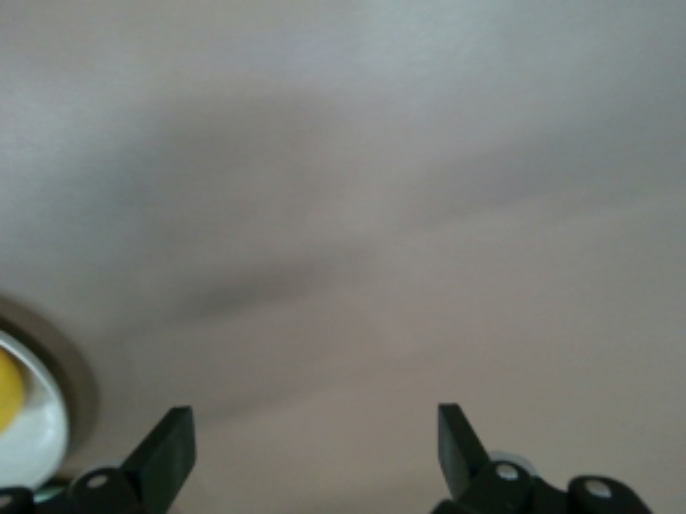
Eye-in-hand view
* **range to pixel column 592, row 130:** 0.286 meters
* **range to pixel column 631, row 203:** 0.313 meters
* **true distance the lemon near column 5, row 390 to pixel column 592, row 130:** 0.462 meters
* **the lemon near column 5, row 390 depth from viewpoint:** 0.304 meters
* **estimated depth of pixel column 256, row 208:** 0.288 meters
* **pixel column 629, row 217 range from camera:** 0.317 meters
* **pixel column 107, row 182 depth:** 0.275 meters
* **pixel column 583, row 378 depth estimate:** 0.371 meters
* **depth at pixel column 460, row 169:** 0.289 meters
